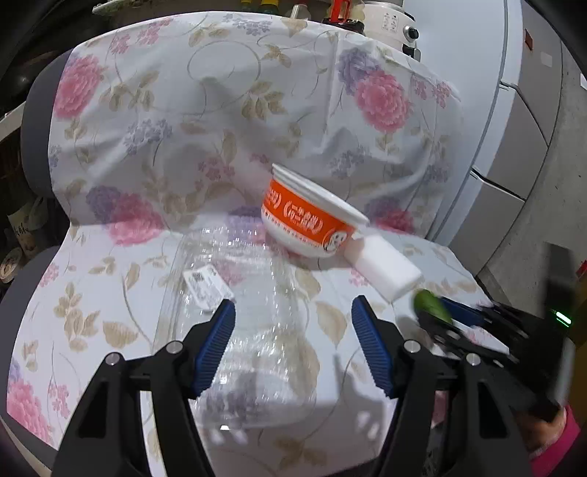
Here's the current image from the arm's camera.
Query: Please determine how far apart point (342,303) and the flowered cloth at (109,293) are.
[A] 0.517 m
[B] 0.290 m
Result: B
Query: What is the depth value of point (330,160)?
[A] 0.485 m
[B] 0.330 m
[C] 0.224 m
[D] 0.152 m
Result: B
Query: Estimate the camera's range to the flowered cloth at (109,293).
[A] 0.342 m
[B] 0.126 m
[C] 0.208 m
[D] 0.562 m
Result: C
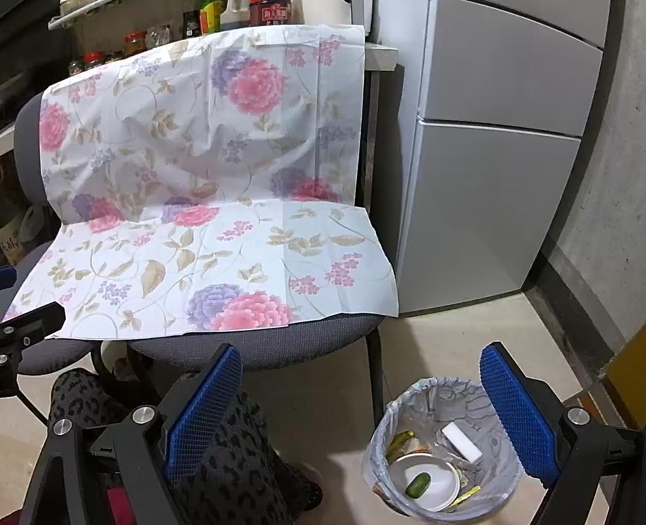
Query: Please determine how far apart the grey chair at (272,349) and the grey fridge at (504,112) are.
[A] 0.976 m
[B] 0.429 m
[C] 1.472 m
[D] 0.647 m
Result: D
Query: What is the depth value of the white bowl at (435,481)?
[A] 2.135 m
[B] 1.058 m
[C] 4.308 m
[D] 0.524 m
Result: D
Query: Estimate the camera's range to the patterned plastic liner at (467,399).
[A] 1.052 m
[B] 2.043 m
[C] 0.542 m
Result: C
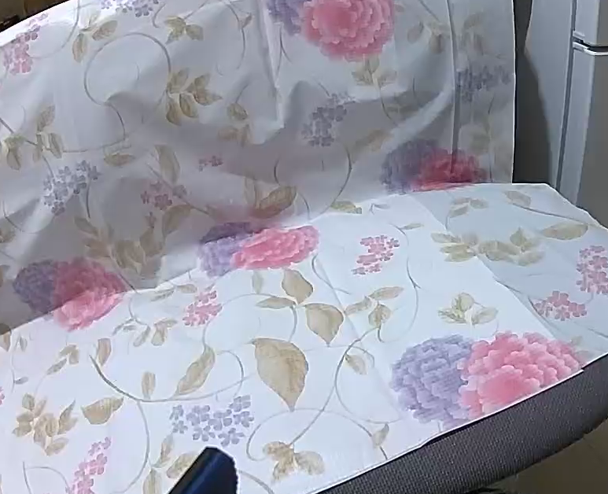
Query: Please determine how far apart point (401,286) and the floral cloth at (243,230) are.
[A] 0.944 m
[B] 0.467 m
[C] 0.231 m
Result: C
Query: What is the depth value of the floral cloth at (243,230)?
[A] 0.189 m
[B] 0.604 m
[C] 0.338 m
[D] 1.081 m
Result: B
Query: Estimate the camera's range to point (144,42).
[A] 0.476 m
[B] 0.231 m
[C] 2.017 m
[D] 0.980 m
Result: A
